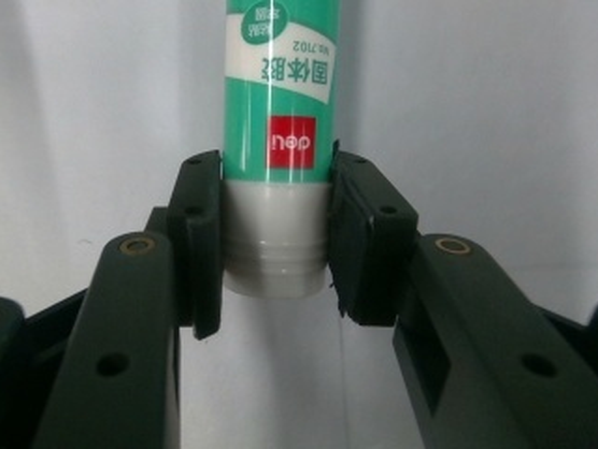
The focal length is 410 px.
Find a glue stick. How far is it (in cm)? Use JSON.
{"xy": [279, 111], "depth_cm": 9.0}
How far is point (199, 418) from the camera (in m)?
0.14
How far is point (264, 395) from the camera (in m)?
0.13
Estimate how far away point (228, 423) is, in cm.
13.5
